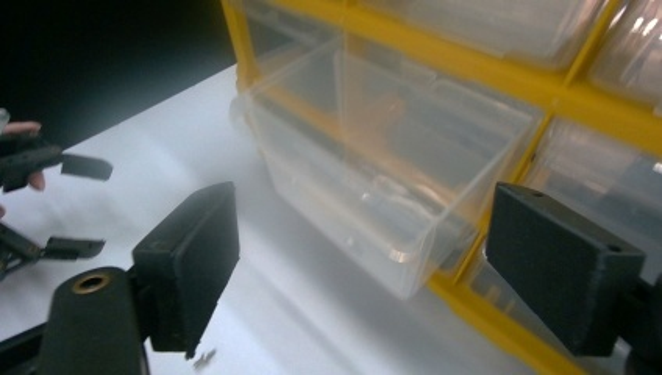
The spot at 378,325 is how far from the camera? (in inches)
Approximately 11.4 in.
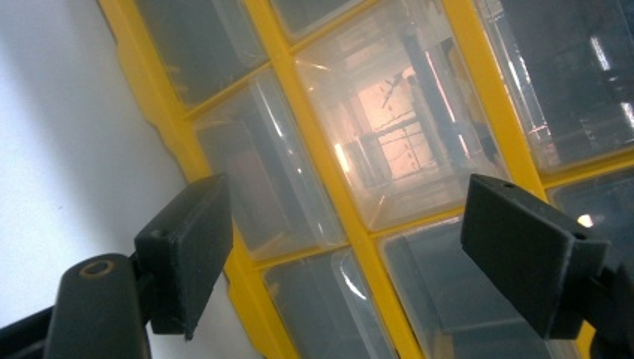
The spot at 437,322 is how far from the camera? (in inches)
Approximately 10.5 in.
